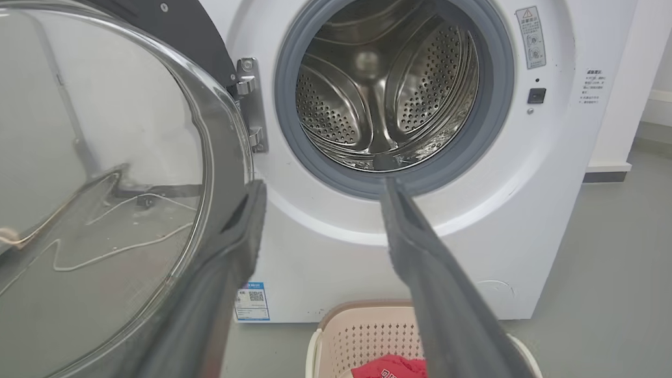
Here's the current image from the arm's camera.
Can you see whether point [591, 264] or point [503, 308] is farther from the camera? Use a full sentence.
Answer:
Ranking point [591, 264] and point [503, 308] by depth, the farther comes out as point [591, 264].
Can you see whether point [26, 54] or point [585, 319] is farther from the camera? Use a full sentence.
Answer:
Ranking point [26, 54] and point [585, 319] by depth, the farther comes out as point [585, 319].
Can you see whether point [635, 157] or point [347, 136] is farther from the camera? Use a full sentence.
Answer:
Ranking point [635, 157] and point [347, 136] by depth, the farther comes out as point [635, 157].
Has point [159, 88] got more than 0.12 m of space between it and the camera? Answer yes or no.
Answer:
Yes.
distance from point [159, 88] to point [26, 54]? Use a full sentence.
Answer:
The distance from point [159, 88] to point [26, 54] is 0.096 m.
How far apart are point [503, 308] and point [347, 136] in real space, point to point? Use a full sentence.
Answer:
In the real scene, point [503, 308] and point [347, 136] are separated by 0.535 m, point to point.
